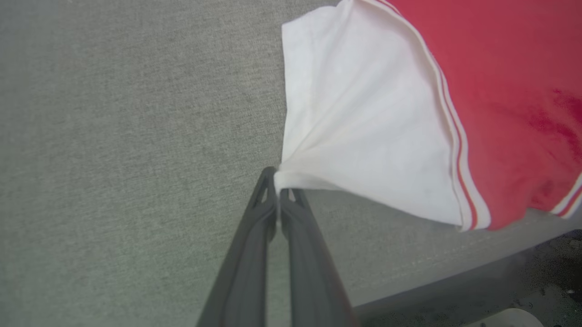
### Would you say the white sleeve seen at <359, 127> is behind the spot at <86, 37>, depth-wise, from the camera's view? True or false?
False.

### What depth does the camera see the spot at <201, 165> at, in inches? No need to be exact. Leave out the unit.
5

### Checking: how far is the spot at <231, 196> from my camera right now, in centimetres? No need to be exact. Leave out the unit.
13

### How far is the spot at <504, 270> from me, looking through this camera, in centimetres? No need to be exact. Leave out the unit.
12

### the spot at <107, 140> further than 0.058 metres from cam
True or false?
True.

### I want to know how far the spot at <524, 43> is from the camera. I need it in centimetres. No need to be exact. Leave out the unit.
15

